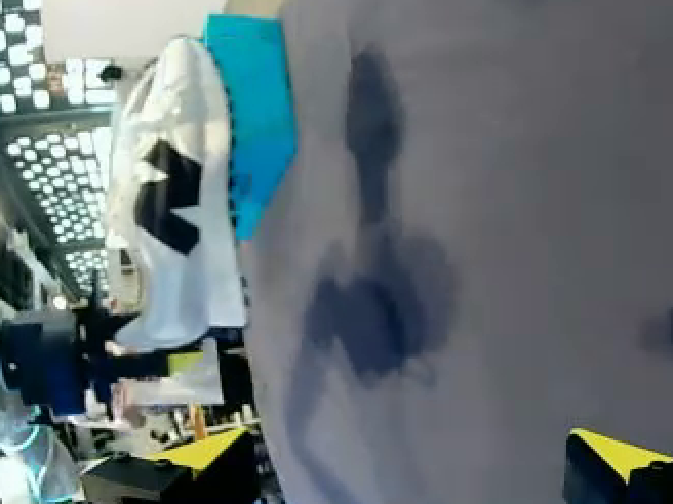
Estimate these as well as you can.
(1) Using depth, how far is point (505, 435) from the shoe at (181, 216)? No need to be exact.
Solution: 31 centimetres
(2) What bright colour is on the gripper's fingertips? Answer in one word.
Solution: Yellow
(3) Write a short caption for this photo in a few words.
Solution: A white shoe beside a teal box
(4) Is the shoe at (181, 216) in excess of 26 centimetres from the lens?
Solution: yes
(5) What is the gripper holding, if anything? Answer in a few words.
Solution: Nothing, it is empty
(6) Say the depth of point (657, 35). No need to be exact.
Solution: 17 centimetres
